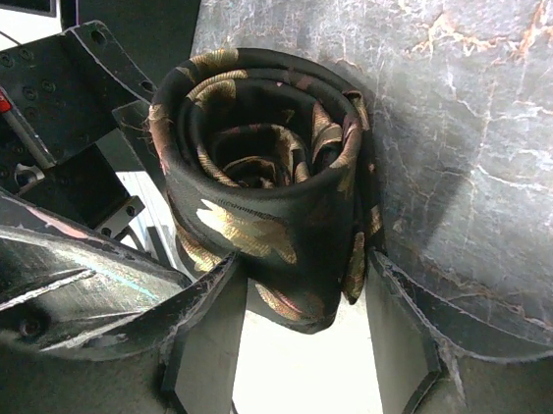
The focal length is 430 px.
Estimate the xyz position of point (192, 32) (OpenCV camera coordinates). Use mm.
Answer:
(-61, -127, 315)

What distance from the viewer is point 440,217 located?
12.3 cm

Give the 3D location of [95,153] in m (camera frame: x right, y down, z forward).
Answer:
(-0.092, -0.027, 0.224)

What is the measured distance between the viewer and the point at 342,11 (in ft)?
0.516

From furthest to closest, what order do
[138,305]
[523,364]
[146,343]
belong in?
[138,305] → [146,343] → [523,364]

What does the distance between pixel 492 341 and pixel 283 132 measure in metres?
0.100

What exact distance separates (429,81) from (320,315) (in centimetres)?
8.4

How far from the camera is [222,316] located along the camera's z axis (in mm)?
107

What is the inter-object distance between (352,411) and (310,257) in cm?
8.4

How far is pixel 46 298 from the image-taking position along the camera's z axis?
16.4 cm

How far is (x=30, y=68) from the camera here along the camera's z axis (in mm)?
195

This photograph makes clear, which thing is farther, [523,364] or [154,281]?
[154,281]

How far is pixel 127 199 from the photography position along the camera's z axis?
235mm

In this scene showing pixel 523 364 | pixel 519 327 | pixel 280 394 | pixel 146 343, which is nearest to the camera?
pixel 523 364

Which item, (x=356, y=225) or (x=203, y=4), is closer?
(x=356, y=225)

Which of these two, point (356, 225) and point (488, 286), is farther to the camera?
point (356, 225)

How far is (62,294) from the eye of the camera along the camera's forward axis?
160 millimetres

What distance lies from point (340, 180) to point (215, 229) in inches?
1.54

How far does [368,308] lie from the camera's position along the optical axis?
14.0 cm

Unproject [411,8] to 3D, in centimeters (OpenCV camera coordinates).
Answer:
(4.1, -6.1, 12.7)

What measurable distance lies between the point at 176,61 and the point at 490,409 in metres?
0.327

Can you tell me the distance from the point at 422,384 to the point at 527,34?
0.082 metres

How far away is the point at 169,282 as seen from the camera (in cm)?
13.9
